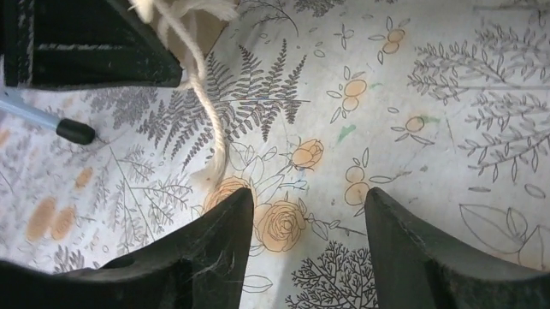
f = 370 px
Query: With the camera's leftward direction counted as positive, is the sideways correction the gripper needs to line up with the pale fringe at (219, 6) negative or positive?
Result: positive
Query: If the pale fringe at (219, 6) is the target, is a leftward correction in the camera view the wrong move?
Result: no
